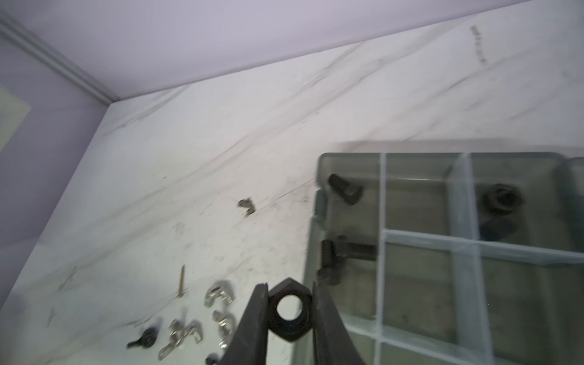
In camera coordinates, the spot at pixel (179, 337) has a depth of 25.6 centimetres.
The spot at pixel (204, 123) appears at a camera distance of 40.5 centimetres.
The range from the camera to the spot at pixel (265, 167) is 31.4 centimetres.
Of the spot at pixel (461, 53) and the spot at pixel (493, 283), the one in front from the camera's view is the spot at pixel (493, 283).
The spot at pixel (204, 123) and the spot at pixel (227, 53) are 15.8 centimetres apart.
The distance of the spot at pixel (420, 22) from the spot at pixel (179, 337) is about 54.6 centimetres.
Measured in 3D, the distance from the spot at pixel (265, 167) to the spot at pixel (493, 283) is 27.0 centimetres.
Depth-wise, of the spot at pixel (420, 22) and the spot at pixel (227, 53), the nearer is the spot at pixel (420, 22).
